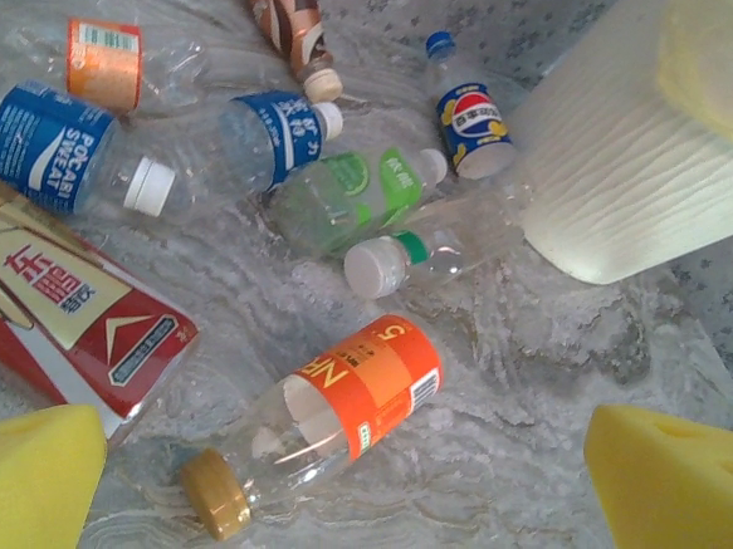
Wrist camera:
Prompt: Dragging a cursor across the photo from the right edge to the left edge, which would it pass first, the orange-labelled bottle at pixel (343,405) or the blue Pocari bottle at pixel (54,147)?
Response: the orange-labelled bottle

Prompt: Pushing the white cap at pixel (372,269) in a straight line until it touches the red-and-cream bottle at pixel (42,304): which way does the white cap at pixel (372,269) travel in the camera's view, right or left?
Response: left

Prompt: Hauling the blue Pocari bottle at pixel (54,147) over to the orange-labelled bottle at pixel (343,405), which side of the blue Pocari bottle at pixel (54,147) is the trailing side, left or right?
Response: left

